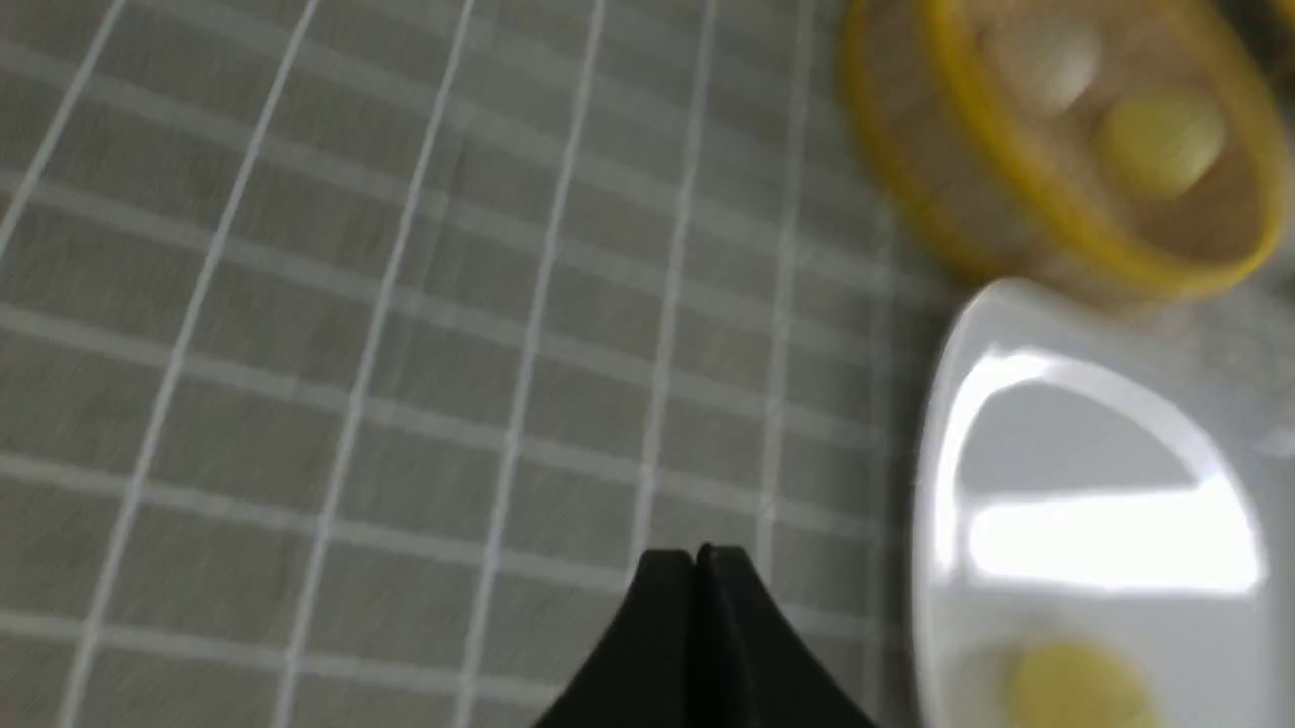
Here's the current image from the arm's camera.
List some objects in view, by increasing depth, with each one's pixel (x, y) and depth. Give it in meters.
yellow round fruit: [1068, 684]; 0.325 m
yellow basket: [974, 182]; 0.376 m
white plate: [1072, 480]; 0.388 m
yellow round fruit: [1157, 144]; 0.427 m
white round object: [1047, 60]; 0.448 m

